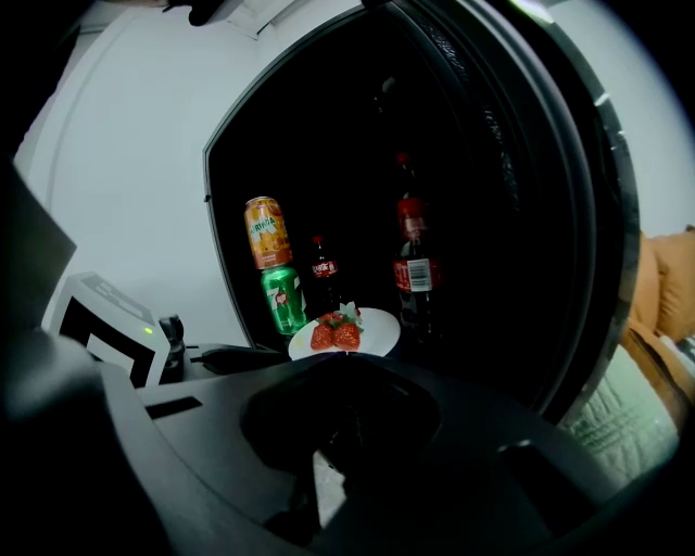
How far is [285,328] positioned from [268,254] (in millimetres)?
123

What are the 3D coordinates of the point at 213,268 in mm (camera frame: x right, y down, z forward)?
(-462, -22, 472)

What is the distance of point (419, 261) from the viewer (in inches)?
5.72

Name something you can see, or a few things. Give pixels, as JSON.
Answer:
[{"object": "open glass fridge door", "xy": [564, 216]}, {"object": "plate", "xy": [374, 323]}]

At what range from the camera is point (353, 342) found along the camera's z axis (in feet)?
0.576

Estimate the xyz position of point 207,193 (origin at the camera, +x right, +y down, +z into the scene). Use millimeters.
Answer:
(-235, -137, 210)

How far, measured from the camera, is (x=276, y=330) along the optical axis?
0.273m

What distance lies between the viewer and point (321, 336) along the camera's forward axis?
19.5 cm

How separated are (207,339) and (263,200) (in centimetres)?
51.7

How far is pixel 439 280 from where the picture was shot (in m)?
0.145

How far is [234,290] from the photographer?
235mm

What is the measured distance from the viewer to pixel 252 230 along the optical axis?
0.736 ft

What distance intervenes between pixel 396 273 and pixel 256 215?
0.214m

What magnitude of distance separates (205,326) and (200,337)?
1.61 inches

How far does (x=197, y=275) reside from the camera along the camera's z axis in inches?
16.79
